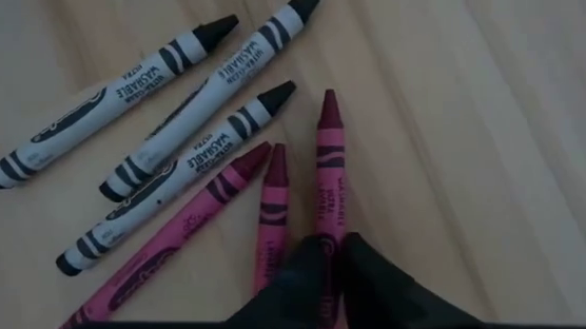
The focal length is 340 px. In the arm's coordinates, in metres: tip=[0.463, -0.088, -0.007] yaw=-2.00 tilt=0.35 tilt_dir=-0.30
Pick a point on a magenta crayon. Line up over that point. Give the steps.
Magenta crayon: pixel (271, 244)
Where the gripper would land: (328, 249)
Gap right in the picture ≈ -0.016 m
Gap up in the picture ≈ 0.005 m
Picture right, in the arm's axes = (cos(yaw), sin(yaw)) = (cos(-2.00), sin(-2.00)) = (-0.416, -0.909)
Picture up, in the arm's axes = (-sin(yaw), cos(yaw)) = (0.909, -0.416)
Move = gap right × picture right + gap up × picture up = -0.016 × (-0.416, -0.909) + 0.005 × (0.909, -0.416) = (0.011, 0.012) m
Goal = tip + move = (0.463, -0.088) + (0.011, 0.012) = (0.474, -0.076) m
Distance to move = √(0.011² + 0.012²) = 0.016 m
Lined up already (within 0.02 m)? 0.016 < 0.02, so yes
